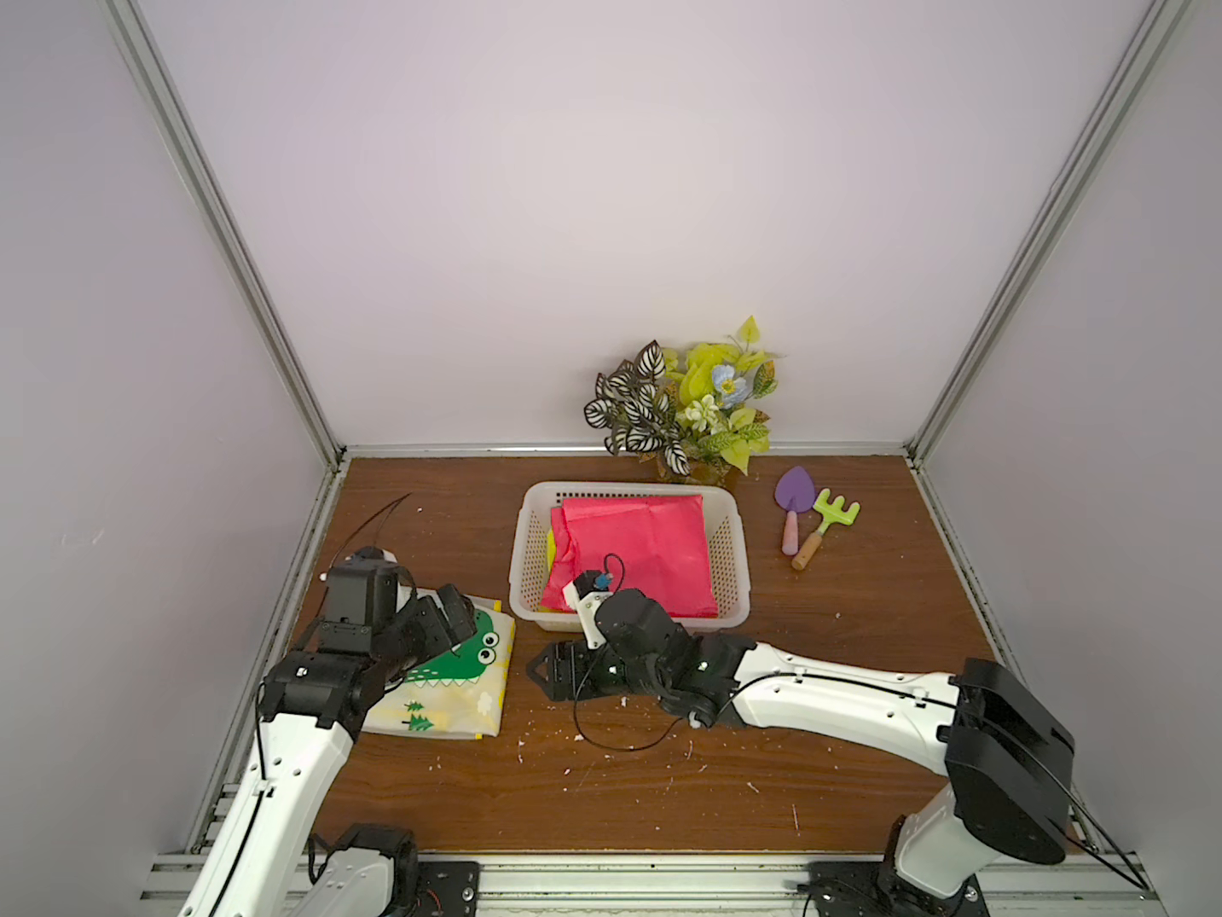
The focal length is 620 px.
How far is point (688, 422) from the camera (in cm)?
97.8
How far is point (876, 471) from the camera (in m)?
1.22
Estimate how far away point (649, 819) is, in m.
0.81
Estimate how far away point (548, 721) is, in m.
0.90
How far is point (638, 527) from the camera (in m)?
0.98
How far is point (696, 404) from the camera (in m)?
0.97
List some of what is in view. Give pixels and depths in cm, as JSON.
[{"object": "green toy rake", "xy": [830, 510], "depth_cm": 113.4}, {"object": "purple toy trowel", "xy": [795, 491], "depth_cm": 115.9}, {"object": "artificial potted plant", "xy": [697, 411], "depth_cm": 96.0}]
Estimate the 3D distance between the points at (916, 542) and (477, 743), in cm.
82.9
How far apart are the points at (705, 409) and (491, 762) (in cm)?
60.6
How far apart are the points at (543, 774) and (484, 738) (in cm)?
9.6
